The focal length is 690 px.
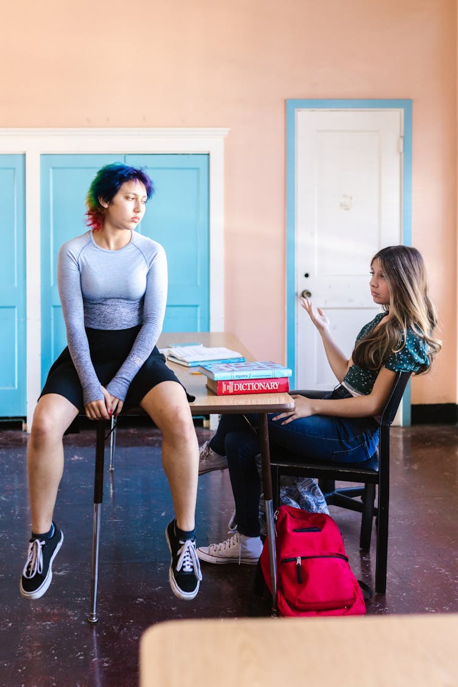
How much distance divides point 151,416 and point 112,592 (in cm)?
66

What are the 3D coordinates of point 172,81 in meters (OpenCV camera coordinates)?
(-0.41, -1.88, 4.94)

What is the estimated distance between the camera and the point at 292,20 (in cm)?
496

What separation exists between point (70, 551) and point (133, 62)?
11.7ft

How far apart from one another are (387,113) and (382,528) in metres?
3.62

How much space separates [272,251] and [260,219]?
254 mm

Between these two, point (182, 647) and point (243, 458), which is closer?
point (182, 647)

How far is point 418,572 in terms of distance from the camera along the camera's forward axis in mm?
2535

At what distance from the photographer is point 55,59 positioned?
4.90 metres

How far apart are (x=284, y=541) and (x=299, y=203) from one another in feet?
10.9

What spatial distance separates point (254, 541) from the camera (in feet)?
8.38

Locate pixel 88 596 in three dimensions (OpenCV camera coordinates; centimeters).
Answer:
(-48, 87, 235)

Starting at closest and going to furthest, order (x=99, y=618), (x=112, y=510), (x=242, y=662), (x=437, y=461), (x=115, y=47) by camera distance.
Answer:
(x=242, y=662), (x=99, y=618), (x=112, y=510), (x=437, y=461), (x=115, y=47)

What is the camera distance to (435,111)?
505cm

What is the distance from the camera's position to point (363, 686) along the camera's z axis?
0.69 metres

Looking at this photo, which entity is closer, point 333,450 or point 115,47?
point 333,450

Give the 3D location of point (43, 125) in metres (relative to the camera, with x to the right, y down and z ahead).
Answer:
(-1.33, -1.56, 4.93)

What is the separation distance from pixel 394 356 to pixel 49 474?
1181 mm

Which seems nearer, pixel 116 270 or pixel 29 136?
pixel 116 270

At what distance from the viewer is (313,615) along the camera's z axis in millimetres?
2051

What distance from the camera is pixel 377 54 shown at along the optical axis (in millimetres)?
4996

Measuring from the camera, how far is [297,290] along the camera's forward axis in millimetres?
5082

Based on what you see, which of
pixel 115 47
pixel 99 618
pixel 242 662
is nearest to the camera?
pixel 242 662
